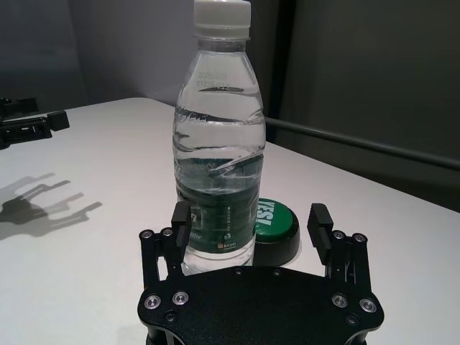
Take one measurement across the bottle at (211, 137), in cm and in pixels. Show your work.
True size ≈ 6.0 cm
Opposite edges: (172, 137), (265, 137)
Size in the image = 265 - 172 = 93 px
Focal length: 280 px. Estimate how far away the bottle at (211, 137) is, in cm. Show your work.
Depth = focal length * true size / size in the image = 280 * 6.0 / 93 = 18.1 cm
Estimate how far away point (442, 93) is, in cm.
72.0
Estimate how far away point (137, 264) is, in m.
0.28
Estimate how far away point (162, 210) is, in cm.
36.1
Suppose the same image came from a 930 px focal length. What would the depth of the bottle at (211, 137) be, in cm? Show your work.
Depth = focal length * true size / size in the image = 930 * 6.0 / 93 = 60.0 cm
